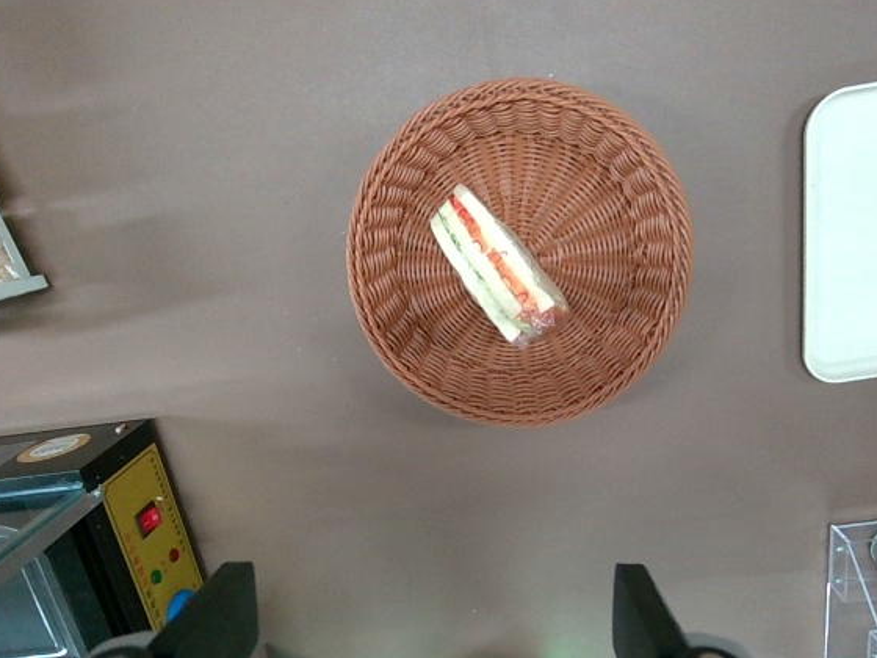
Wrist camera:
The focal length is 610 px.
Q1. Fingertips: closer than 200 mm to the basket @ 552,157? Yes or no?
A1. no

